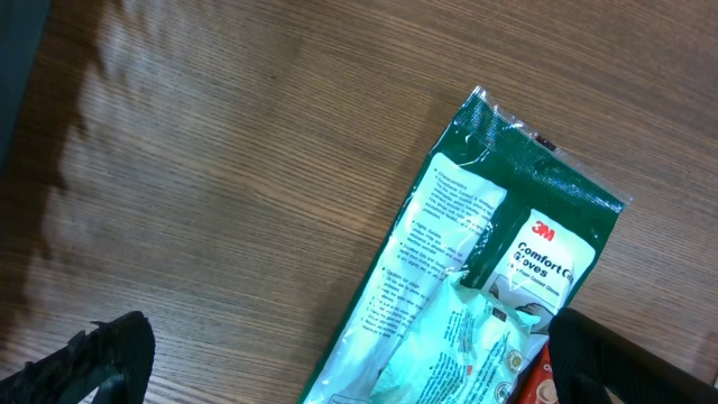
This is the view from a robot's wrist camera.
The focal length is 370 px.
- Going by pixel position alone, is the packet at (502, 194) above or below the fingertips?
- above
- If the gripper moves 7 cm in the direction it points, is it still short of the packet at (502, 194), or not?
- yep
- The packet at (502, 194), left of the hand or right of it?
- right
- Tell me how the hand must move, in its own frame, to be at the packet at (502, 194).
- 9.0 cm right / 2.4 cm down / 13.7 cm forward
